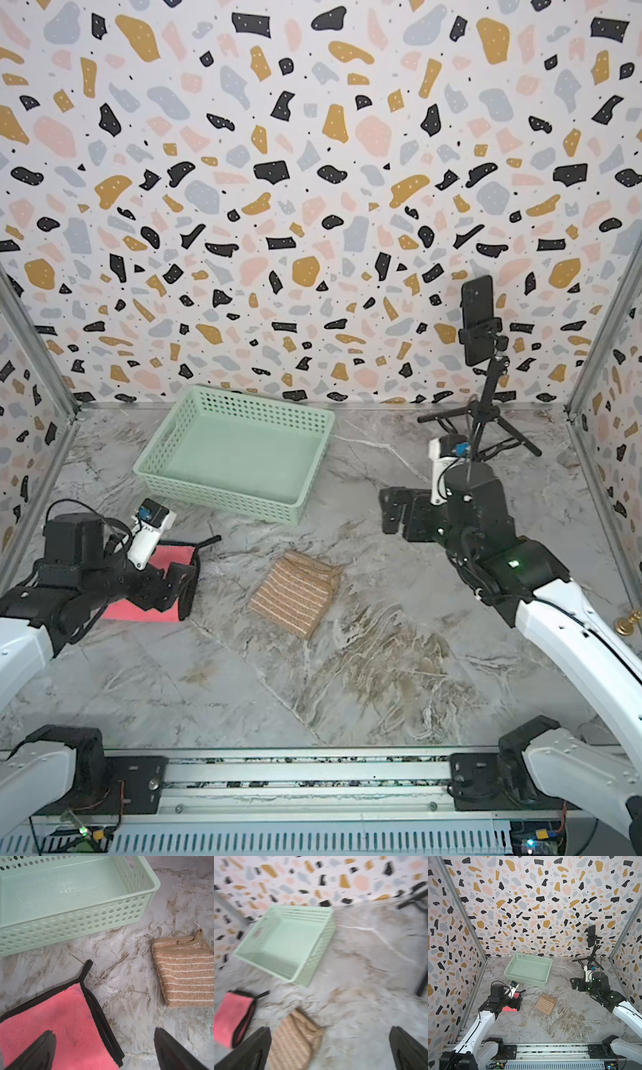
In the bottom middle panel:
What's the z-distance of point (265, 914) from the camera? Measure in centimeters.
Approx. 56.6 centimetres.
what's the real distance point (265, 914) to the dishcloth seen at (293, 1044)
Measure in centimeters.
Approx. 48.0 centimetres.
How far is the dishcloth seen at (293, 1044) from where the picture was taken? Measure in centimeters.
Approx. 33.9 centimetres.
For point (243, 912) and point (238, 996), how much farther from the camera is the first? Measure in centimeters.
Approx. 28.3 centimetres.
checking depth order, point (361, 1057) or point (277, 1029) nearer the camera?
Point (361, 1057).
